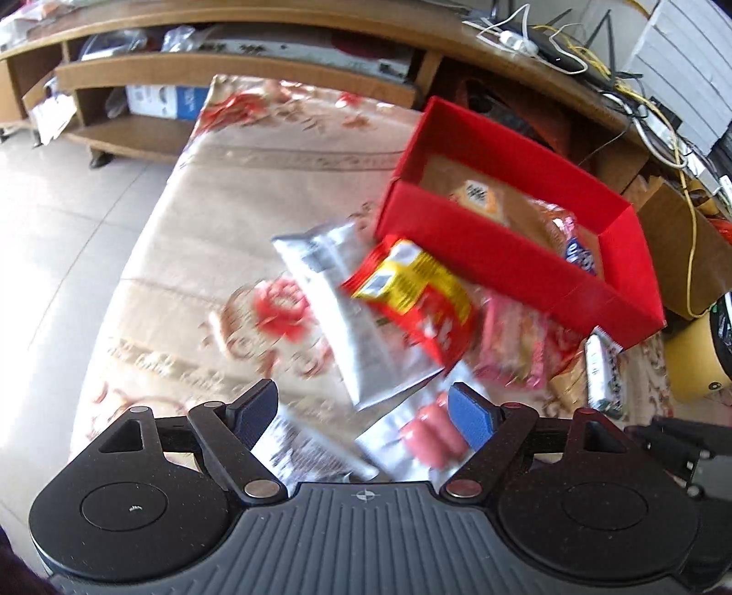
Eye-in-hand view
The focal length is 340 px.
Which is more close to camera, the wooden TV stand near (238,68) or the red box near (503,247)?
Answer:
the red box
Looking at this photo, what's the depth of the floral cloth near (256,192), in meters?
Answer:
0.279 m
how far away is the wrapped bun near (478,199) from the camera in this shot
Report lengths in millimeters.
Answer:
273 mm
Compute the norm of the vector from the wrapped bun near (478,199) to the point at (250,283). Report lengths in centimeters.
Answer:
19.9 cm
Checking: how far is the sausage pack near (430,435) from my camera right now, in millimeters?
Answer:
199 mm
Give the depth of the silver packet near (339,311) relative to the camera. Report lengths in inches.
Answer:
8.5 in
